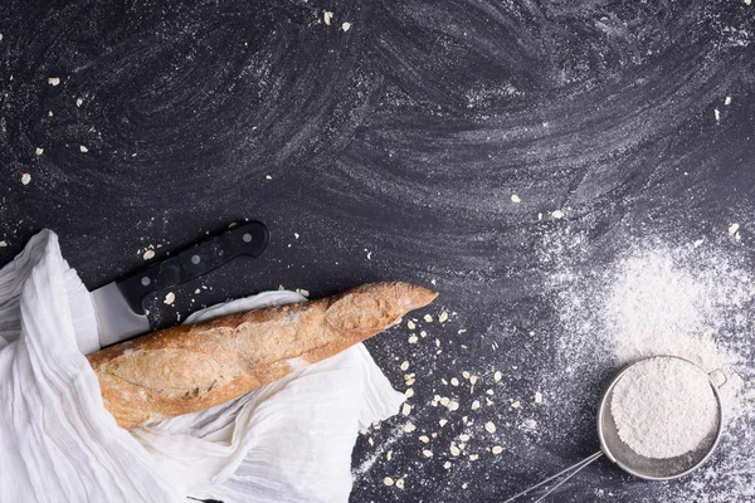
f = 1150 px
(1) Does the pile of white flour near [665, 408] have a width larger than 20 cm?
Solution: No.
(2) Tell me the distance from the viewpoint to the baguette near [242, 351]. In centimetres, please. A rough figure will do.
Solution: 86
(3) How far should the jaws open to grab the baguette near [242, 351] (centimetres)? A rough figure will do.
Solution: 6
(4) How far is the pile of white flour near [665, 408] from where the picture was taken (centimetres)? A rough figure will do.
Solution: 89
(5) Let's figure out how wide the sieve rim near [607, 410] is. In centimetres, please. A rough figure will do.
Solution: 10
(6) How far off is the knife near [169, 274] from whoever took this picture (centimetres)? A rough figure will do.
Solution: 89
(7) What depth would a depth sensor at the camera report for the sieve rim near [607, 410] (centimetres)? A rough figure will do.
Solution: 91
